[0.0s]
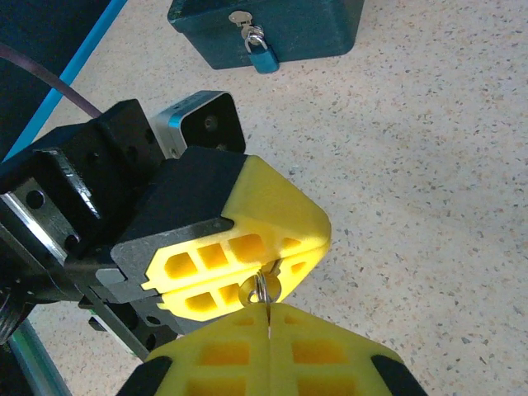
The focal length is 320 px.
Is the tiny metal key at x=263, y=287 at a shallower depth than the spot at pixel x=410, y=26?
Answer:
Yes
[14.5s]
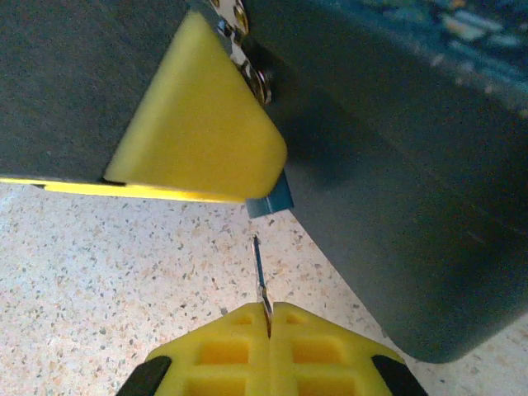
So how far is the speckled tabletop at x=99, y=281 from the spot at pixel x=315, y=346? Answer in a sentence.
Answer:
It's about 15.6 cm.
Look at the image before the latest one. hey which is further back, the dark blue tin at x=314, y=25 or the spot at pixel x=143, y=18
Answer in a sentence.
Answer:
I think the spot at pixel x=143, y=18.
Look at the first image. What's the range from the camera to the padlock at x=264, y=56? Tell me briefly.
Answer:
Somewhere near 31.3 cm.
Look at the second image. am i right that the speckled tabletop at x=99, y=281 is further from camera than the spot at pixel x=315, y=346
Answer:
Yes
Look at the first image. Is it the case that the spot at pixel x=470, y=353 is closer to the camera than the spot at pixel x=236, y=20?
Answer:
Yes
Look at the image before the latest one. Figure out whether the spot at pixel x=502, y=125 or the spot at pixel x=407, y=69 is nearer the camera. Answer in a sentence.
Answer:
The closer one is the spot at pixel x=502, y=125.
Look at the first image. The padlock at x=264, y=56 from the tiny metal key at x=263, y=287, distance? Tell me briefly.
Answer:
roughly 26.9 cm
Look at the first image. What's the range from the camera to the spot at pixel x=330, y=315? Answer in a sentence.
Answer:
I'd estimate 22.5 cm.
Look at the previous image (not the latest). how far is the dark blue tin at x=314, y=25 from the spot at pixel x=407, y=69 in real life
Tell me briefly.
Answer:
About 8.7 cm apart.
